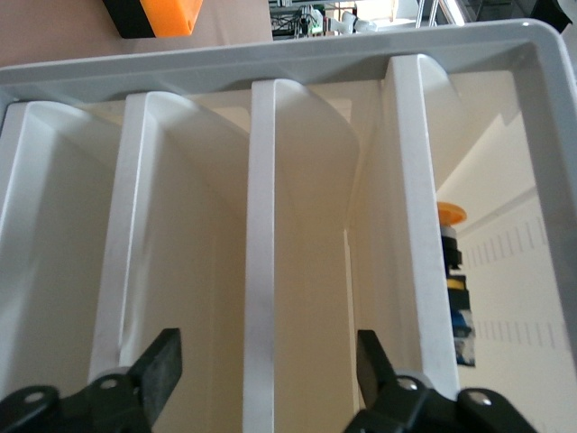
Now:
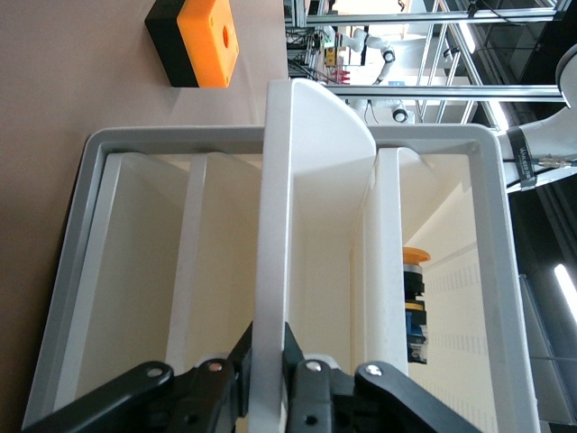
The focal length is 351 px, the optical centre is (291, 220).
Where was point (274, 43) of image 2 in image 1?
[257, 17]
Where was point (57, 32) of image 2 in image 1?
out of view
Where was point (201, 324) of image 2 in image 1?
[149, 330]
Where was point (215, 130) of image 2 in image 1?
[156, 58]
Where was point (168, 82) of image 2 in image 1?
[117, 34]
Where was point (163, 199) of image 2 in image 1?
[106, 170]
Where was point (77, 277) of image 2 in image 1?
out of view
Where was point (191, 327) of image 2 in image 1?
[130, 337]
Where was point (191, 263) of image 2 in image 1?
[127, 245]
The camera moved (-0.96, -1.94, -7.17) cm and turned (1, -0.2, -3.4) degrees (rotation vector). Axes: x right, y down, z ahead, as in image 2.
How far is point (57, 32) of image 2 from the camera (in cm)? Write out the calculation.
Same point in image 1: out of view, so can't triangulate
Depth ≈ 23.0 cm
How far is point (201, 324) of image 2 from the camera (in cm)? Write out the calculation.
Same point in image 1: (149, 330)
Lens distortion: small
With the camera's turn undone = (149, 330) rotated by (-1, 0.2, 3.4) degrees = (143, 328)
Shift in x = 143 - 201 = -58 px
Pixels from centre = 143 - 291 = -148 px
Depth = (focal length · move right - pixels from centre · move ahead) / shift = (351 · (-0.96) - (-148) · (-7.17)) / (-58) = (-336.96 - 1061.16) / (-58) = -1398.12 / (-58) = 24.1 cm
